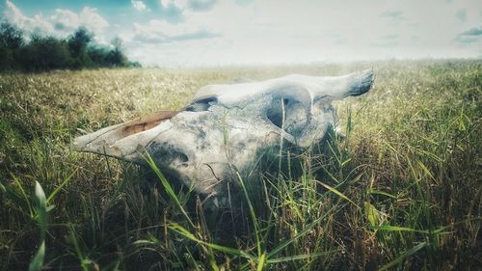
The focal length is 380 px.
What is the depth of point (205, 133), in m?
0.631
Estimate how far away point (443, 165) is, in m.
0.640
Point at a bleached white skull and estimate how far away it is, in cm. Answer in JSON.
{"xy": [229, 128], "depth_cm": 65.0}
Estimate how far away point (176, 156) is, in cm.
59.2
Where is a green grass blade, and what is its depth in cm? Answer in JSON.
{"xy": [252, 215], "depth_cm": 50.4}
